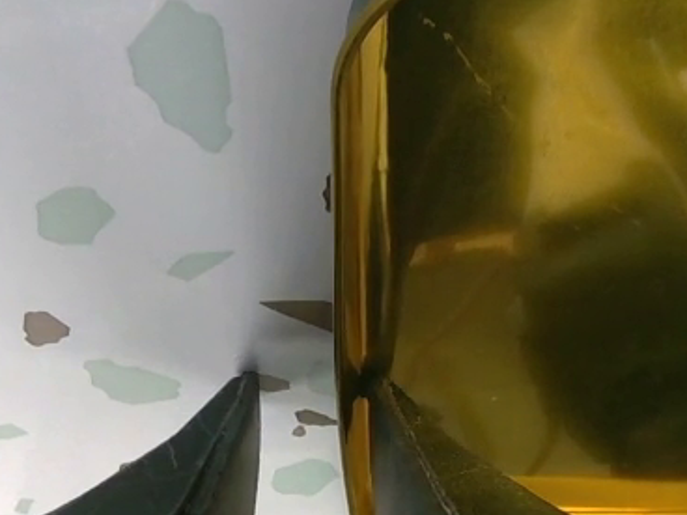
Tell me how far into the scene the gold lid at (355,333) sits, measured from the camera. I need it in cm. Estimated at 13.0 centimeters.
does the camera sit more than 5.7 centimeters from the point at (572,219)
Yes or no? yes
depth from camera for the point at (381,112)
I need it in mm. Close to 100 millimeters.
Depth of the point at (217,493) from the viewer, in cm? It's 8.9 centimeters away.
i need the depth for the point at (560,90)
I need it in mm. 97 millimeters.
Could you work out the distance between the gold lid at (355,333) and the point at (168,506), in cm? Roughly 5.7 centimeters.
